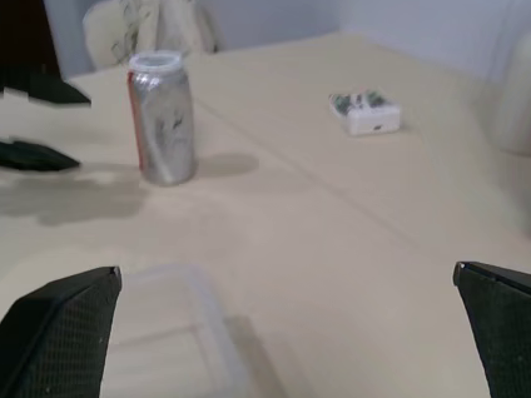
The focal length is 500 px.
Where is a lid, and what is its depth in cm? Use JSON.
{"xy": [163, 61], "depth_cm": 41.5}
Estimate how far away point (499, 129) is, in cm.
52.6
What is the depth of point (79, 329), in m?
0.080
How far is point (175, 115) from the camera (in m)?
0.427
